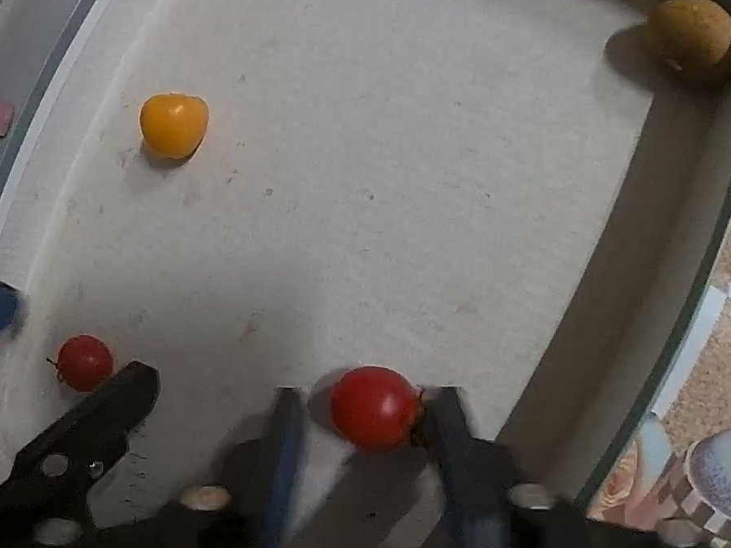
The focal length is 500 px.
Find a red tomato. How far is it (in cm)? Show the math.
Pixel: (375, 407)
Edges: (332, 389), (413, 426)
Size in pixels = sqrt((413 - 332)**2 + (426 - 389)**2) = 89 px
Physical size ~ 2.1 cm
Distance from the camera = focal length * physical size / size in pixels = 500 * 2.1 / 89 = 11.8 cm
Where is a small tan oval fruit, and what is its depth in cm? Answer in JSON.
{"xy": [690, 30], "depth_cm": 9.9}
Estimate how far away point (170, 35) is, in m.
0.167
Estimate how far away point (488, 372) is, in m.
0.127
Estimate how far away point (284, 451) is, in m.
0.098
